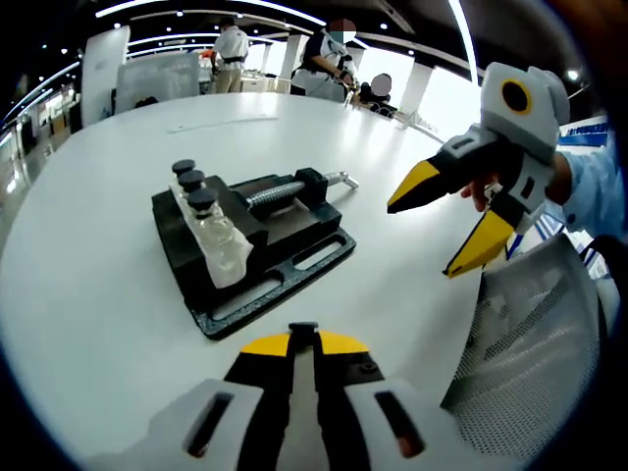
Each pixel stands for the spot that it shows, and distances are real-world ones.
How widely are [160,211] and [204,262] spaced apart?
0.06m

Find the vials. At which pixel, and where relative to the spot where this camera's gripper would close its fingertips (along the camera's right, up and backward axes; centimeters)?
[218,240], offset (-5.4, 5.8, 1.0)

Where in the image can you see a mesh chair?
[530,343]

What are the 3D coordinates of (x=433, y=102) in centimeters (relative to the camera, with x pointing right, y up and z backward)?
(279.0, 313.0, -329.3)

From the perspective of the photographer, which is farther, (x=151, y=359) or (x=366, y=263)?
(x=366, y=263)

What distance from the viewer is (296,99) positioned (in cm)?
89.4

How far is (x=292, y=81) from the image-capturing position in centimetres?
119.9

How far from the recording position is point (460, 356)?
130mm

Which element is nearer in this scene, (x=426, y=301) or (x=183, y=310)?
(x=183, y=310)

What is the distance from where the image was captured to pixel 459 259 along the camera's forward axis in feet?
0.30

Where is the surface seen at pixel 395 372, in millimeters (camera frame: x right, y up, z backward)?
(61, -95, -117)

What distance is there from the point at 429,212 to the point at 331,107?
87.6 centimetres

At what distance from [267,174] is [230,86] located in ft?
10.04

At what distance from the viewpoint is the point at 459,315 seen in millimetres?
164

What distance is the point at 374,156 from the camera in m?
0.44

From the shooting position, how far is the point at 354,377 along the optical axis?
0.07m

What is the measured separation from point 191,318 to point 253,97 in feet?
3.12

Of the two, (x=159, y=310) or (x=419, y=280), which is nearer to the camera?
(x=159, y=310)

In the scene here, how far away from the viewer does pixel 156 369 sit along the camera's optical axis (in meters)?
0.08
